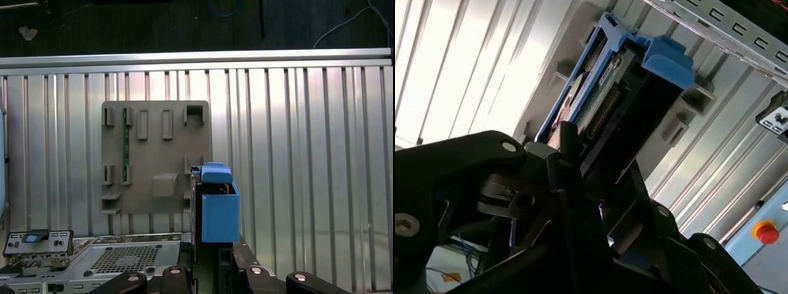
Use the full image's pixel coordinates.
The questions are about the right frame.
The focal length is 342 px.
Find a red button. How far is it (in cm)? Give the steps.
Position in the image: (764, 230)
Endpoints: (765, 220), (765, 244)
Size in the image = 244 - 220 = 24 px
Physical size ≈ 3.6 cm
Distance from the camera = focal length × physical size / size in the image = 342 × 3.6 / 24 = 51.3 cm
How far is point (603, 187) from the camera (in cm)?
14.3
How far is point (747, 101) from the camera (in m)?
0.46
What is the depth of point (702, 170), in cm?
51.7
